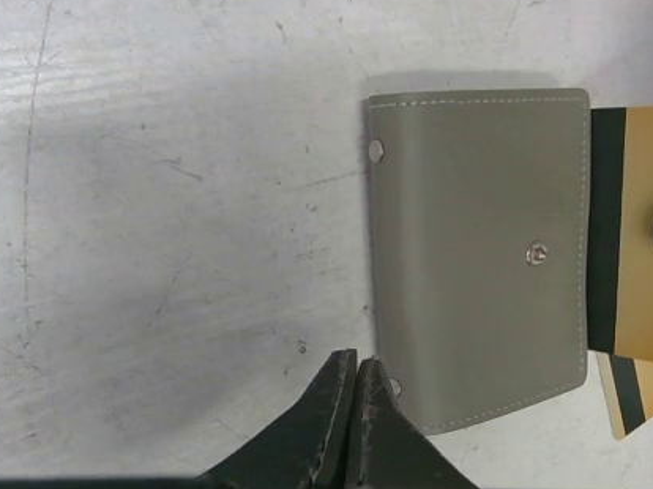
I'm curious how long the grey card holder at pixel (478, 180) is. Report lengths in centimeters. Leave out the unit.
10.4

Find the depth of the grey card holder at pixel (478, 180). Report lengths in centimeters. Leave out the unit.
18.7

